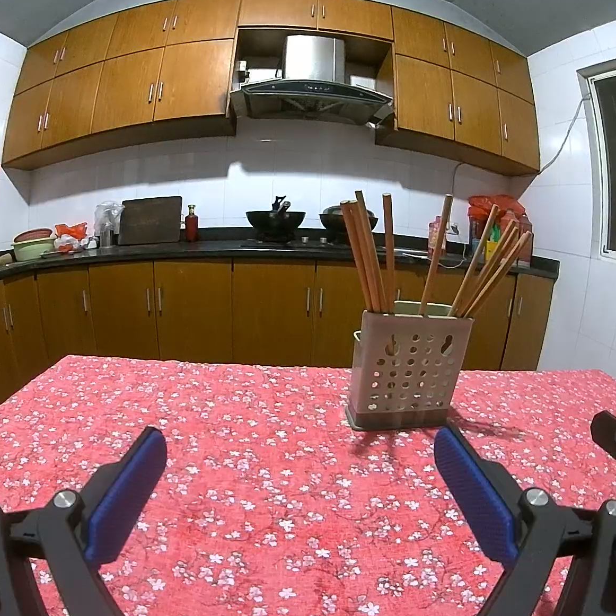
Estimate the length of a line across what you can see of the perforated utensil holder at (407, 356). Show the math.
Actual size ~ 15.7 cm
Edges: (401, 428), (416, 302)
Size in the image = sqrt((416 - 401)**2 + (428 - 302)**2) = 127 px
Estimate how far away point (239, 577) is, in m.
0.181
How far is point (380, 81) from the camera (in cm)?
155.6
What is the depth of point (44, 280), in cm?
133.2
